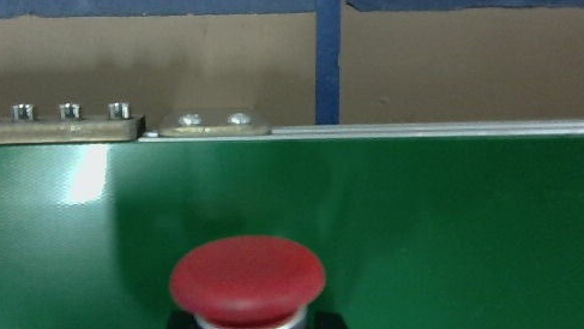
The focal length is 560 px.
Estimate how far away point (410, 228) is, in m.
0.171
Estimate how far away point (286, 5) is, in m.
0.226
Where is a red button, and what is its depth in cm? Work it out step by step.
Position in the image: (250, 281)
Opposite edges: (170, 282), (324, 282)
Size in the image = 324 - 170 = 154 px
Real size ~ 4.1 cm
Depth = focal length * real size / size in the image = 560 * 4.1 / 154 = 14.9 cm
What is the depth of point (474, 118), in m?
0.234
